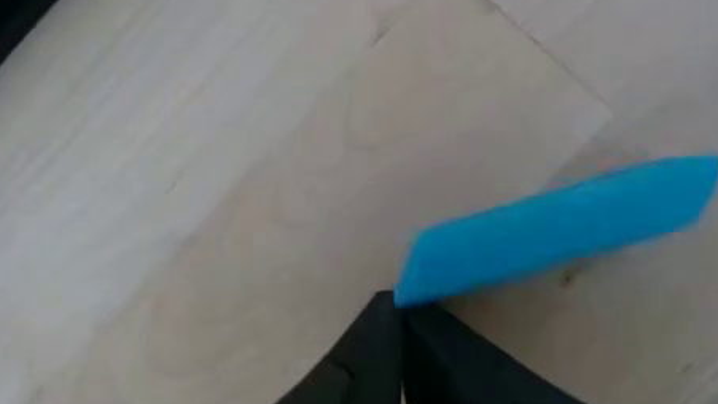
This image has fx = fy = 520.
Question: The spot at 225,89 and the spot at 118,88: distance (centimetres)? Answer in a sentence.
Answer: The 3D distance between the spot at 225,89 and the spot at 118,88 comes to 2.2cm.

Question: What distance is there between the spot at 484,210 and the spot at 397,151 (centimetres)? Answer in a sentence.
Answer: As the crow flies, the spot at 484,210 to the spot at 397,151 is 1.9cm.

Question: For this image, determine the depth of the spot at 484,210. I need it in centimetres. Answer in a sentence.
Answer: The range from the camera to the spot at 484,210 is 9.1cm.

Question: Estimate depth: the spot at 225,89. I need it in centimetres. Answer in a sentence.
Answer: The range from the camera to the spot at 225,89 is 9.7cm.

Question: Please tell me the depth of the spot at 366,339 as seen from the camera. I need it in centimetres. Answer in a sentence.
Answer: The picture puts the spot at 366,339 at a depth of 8.0cm.

